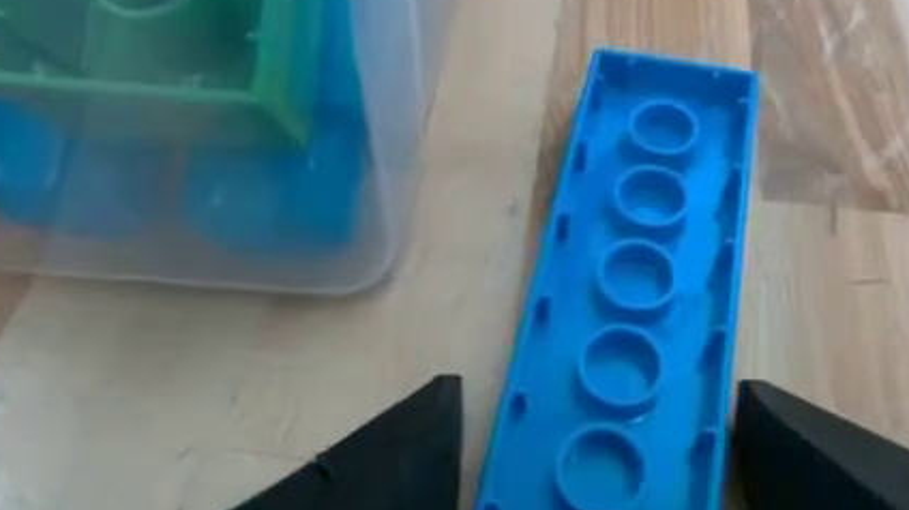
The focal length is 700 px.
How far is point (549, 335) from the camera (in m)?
0.101
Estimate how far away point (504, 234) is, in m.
0.121
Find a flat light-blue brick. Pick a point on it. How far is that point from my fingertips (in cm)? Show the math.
Where the fingertips would meet: at (603, 406), depth ≈ 10.9 cm
Flat light-blue brick: at (633, 307), depth ≈ 10.0 cm
Ahead = object depth − fingertip depth = 10.0 − 10.9 = -0.9 cm
Right of the fingertips ≈ 0.3 cm
Down from the fingertips ≈ -1.6 cm
Total distance = √(ahead² + right² + down²) = √((-0.9)² + 0.3² + (-1.6)²) = 1.9 cm
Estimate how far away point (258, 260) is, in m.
0.118
